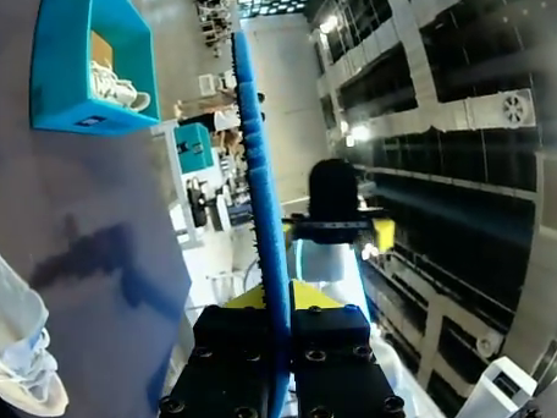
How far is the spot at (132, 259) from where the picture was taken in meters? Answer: 0.59
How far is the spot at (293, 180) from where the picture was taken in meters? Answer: 8.14
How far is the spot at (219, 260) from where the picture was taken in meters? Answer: 4.68
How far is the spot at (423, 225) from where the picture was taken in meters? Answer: 5.69
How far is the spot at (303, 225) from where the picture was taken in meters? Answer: 0.32
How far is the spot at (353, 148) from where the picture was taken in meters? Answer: 7.94
